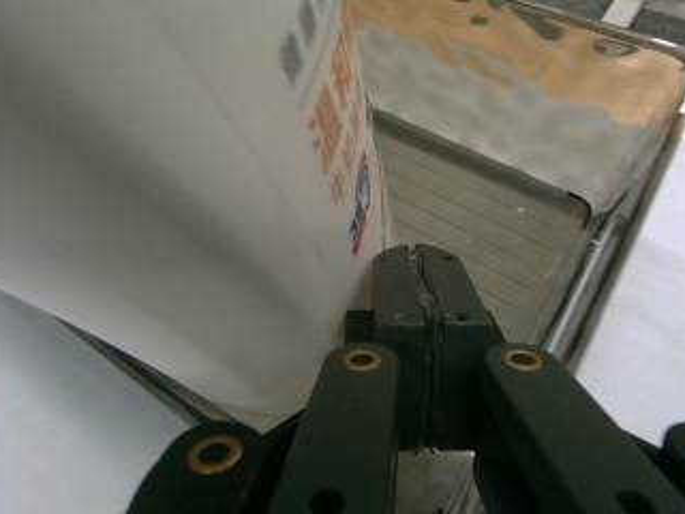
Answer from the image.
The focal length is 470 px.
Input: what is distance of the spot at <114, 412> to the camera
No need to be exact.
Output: about 17 centimeters
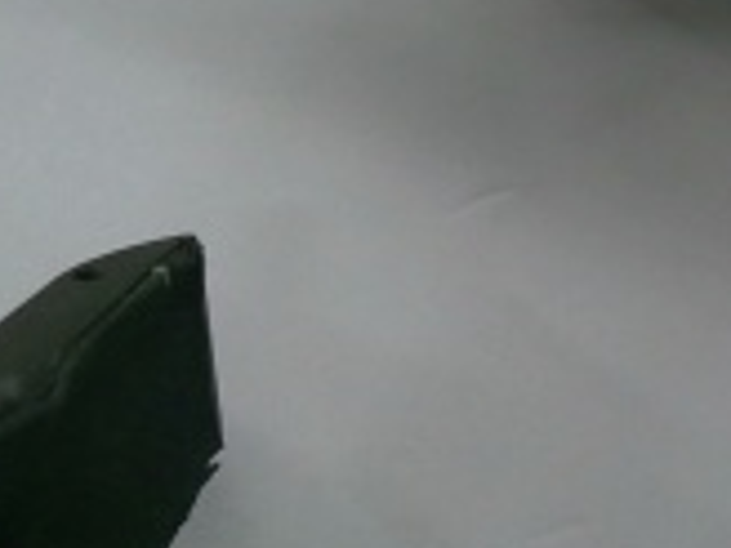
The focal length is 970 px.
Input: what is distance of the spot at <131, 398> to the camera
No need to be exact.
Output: about 8 centimeters
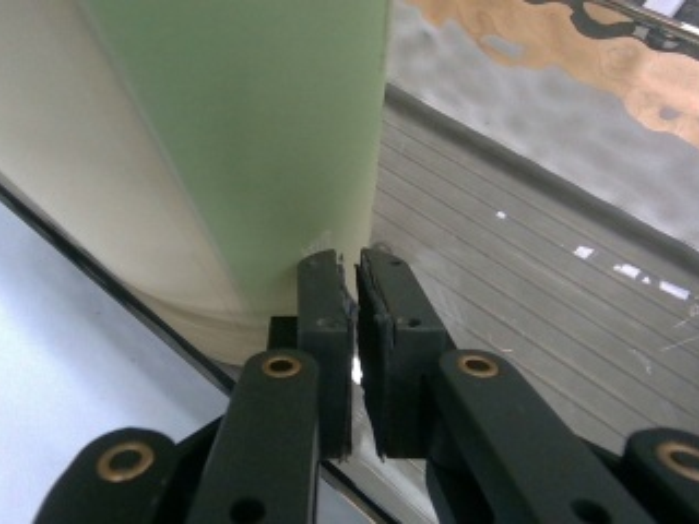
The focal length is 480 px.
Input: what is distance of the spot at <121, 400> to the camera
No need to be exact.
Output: about 17 centimeters
